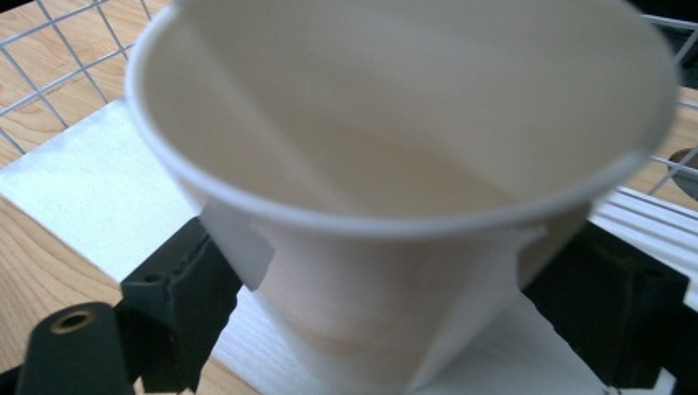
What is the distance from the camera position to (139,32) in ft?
0.984

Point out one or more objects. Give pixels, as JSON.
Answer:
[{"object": "open paper cup", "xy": [395, 188]}]

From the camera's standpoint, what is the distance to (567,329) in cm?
8.0

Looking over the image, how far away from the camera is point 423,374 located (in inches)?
4.02

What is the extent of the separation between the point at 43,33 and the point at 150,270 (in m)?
0.357

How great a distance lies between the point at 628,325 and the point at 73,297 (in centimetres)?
19.4

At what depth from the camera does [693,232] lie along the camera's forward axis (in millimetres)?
152

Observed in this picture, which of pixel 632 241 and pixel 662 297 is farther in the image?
pixel 632 241

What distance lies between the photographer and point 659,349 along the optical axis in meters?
0.066

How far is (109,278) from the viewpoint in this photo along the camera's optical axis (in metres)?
0.160

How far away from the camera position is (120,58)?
0.884ft

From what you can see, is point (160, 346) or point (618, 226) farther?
point (618, 226)

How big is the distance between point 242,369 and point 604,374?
0.104 metres

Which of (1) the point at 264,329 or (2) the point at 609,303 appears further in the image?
(1) the point at 264,329

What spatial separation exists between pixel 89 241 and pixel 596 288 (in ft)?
0.603

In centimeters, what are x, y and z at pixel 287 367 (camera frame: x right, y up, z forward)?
(-2.1, -5.8, 12.1)

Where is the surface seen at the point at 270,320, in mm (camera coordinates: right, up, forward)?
(-28, -45, 129)

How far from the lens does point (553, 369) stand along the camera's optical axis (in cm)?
12.0
